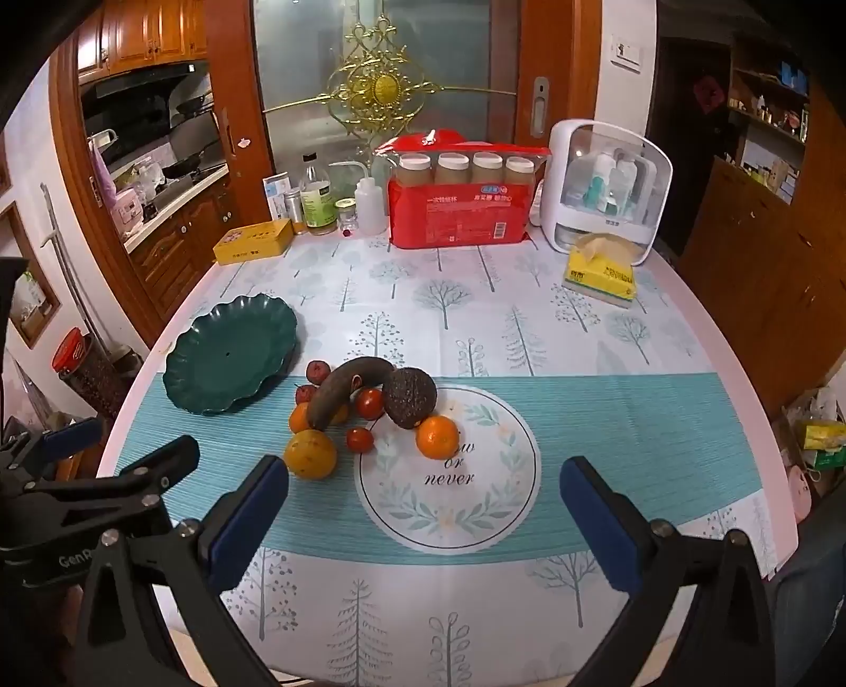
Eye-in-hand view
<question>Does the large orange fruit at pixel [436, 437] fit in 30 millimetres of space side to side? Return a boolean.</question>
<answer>False</answer>
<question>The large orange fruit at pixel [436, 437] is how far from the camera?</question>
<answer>316 millimetres.</answer>
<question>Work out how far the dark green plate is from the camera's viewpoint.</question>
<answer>423 millimetres.</answer>
